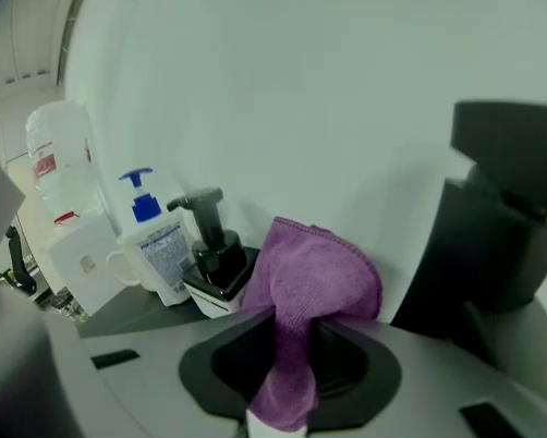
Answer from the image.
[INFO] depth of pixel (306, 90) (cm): 9
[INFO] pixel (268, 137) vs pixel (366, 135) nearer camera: pixel (366, 135)
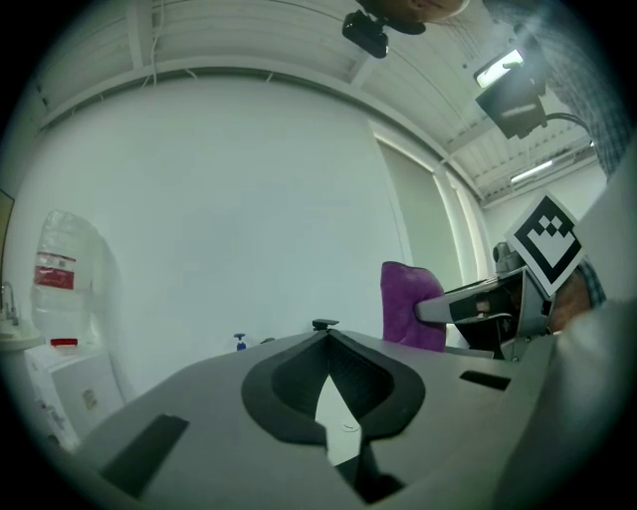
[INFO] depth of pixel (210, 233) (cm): 49
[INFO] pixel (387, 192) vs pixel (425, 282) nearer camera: pixel (425, 282)
